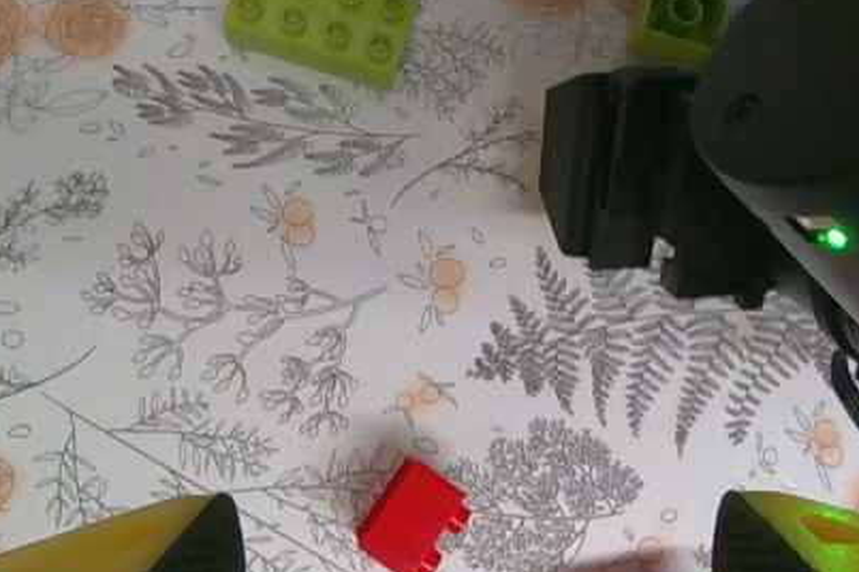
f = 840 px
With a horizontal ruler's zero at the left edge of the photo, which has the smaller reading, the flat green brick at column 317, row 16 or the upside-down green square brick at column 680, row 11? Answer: The flat green brick
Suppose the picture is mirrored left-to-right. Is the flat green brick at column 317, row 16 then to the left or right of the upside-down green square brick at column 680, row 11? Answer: Right
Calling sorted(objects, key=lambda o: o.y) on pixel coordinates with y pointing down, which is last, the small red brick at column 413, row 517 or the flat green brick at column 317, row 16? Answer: The small red brick
